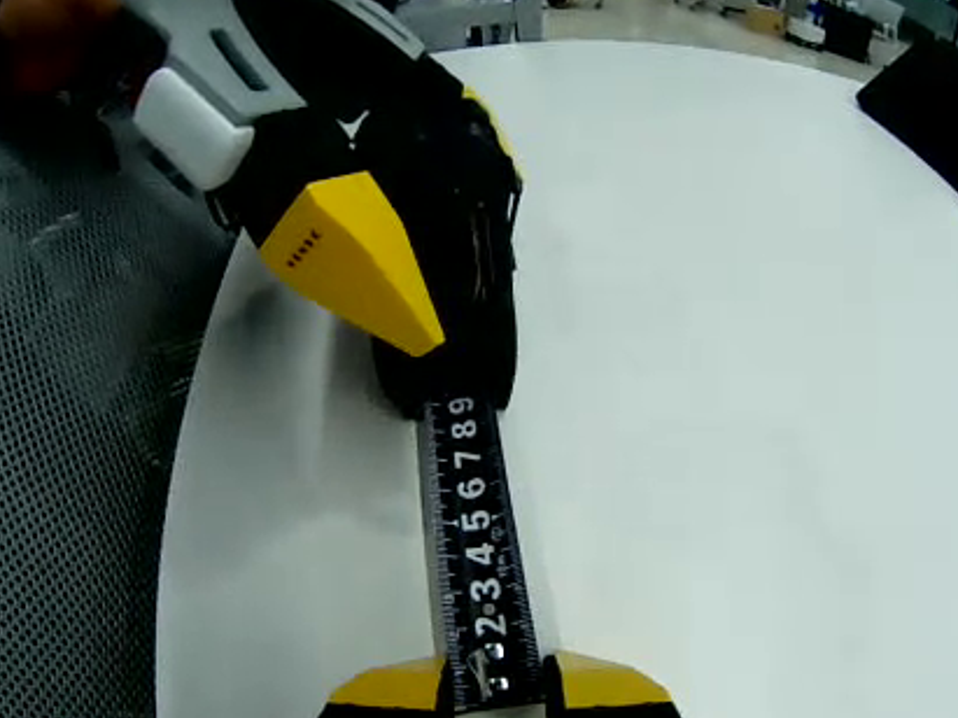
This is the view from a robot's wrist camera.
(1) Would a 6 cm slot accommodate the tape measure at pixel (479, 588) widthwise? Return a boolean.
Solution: True
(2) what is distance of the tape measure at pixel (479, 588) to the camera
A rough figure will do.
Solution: 13 cm
